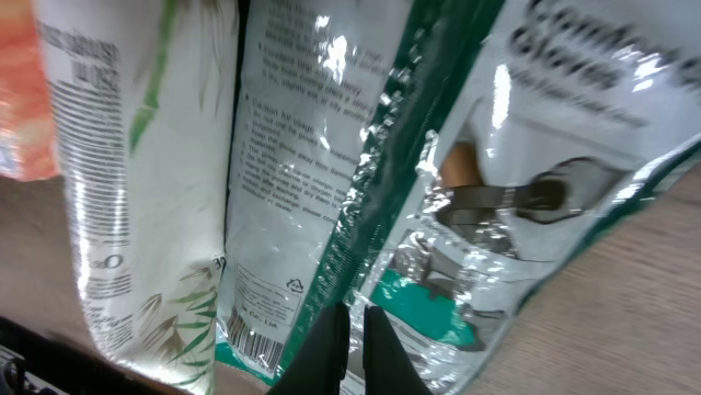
Q1. What's the distance from my viewpoint to the barcode at (254, 350)?
a. 0.19 metres
b. 0.12 metres
A1. a

Q2. Depth comparison between the point at (635, 47) and the point at (298, 47): which is farther?
a. the point at (635, 47)
b. the point at (298, 47)
A2. b

Q3. How far is the point at (630, 322) from where the picture was taken?
a. 0.13 metres
b. 0.08 metres
A3. a

Q4. What margin of depth does the point at (588, 327) have over the point at (351, 43)?
a. 0.03 metres
b. 0.02 metres
A4. a

Q5. depth check: the point at (285, 143) beyond the point at (519, 345)?
a. Yes
b. No
A5. b

Q6. distance from the point at (588, 327) to the barcode at (254, 350)?
a. 0.28 metres
b. 0.15 metres
A6. b

